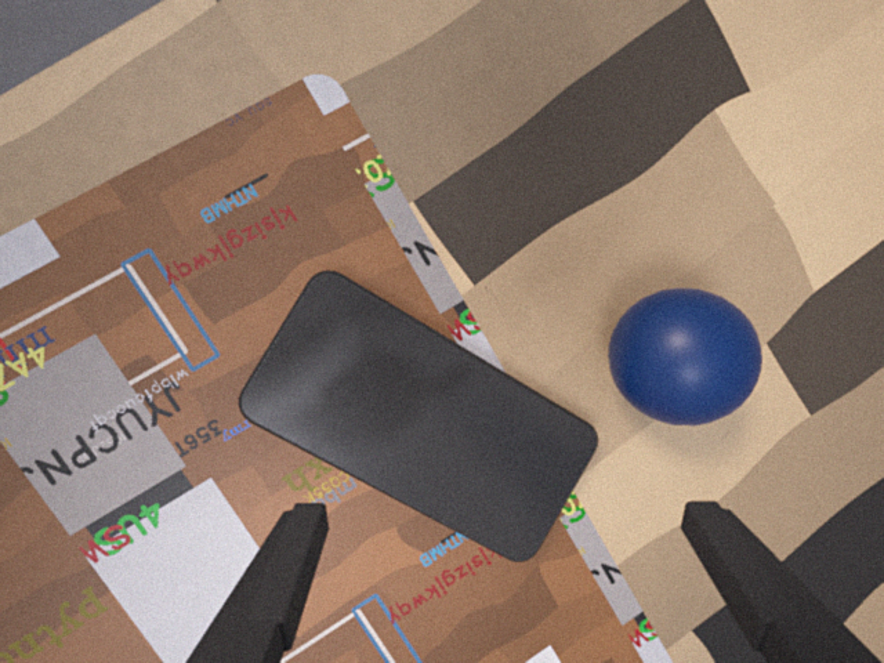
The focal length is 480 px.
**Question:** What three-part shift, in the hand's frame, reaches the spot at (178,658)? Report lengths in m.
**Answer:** left: 0.124m / down: 0.133m / forward: 0.060m

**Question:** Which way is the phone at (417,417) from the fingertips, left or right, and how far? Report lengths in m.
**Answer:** left: 0.024m

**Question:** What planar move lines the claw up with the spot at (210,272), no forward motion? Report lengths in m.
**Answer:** left: 0.109m / up: 0.020m

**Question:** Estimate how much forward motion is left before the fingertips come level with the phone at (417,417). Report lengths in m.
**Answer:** 0.100m

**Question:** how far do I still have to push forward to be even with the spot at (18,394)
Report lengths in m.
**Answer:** 0.088m

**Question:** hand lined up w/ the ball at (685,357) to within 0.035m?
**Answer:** no

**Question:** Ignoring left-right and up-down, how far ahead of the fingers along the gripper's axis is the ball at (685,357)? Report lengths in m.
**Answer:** 0.083m

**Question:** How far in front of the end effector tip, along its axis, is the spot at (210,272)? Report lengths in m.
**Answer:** 0.115m

